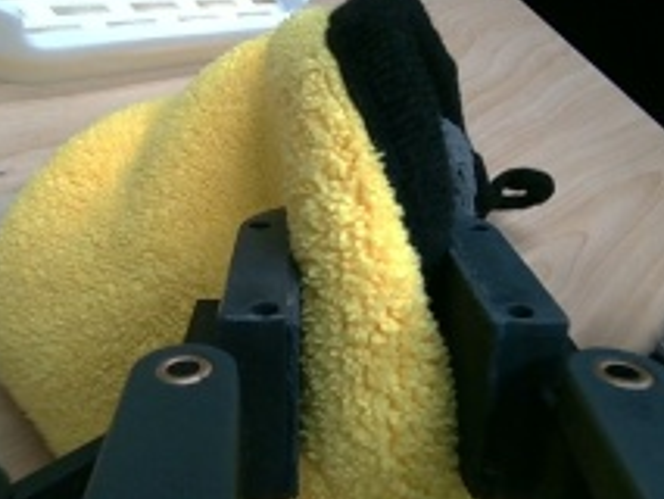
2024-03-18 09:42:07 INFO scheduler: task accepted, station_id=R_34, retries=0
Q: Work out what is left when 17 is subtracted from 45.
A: Subtracting 17 from 45 leaves 28.
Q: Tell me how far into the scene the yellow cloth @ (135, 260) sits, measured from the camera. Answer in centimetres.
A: Around 11 cm.
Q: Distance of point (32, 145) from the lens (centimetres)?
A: Around 19 cm.
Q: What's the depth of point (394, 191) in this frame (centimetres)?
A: Around 9 cm.
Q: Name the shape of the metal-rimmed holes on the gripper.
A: Round
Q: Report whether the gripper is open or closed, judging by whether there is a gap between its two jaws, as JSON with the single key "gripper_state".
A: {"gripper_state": "open"}
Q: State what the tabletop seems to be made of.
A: The tabletop seems to be made of light-coloured wood.
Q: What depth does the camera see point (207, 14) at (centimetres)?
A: Around 25 cm.
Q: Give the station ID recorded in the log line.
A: R_34
